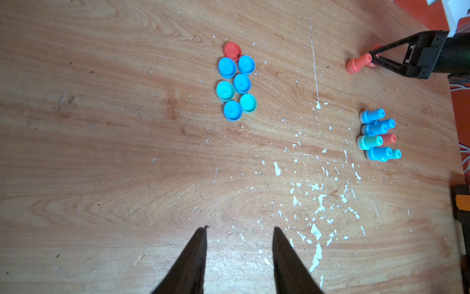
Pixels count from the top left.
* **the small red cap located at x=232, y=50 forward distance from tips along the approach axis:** 0.21 metres
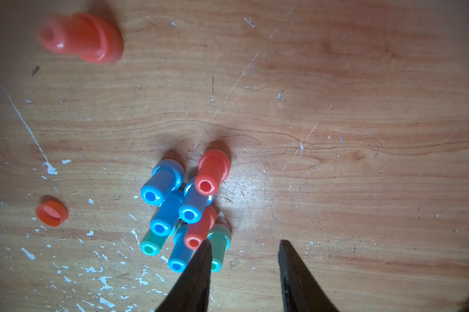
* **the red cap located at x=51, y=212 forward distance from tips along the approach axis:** 0.07 metres
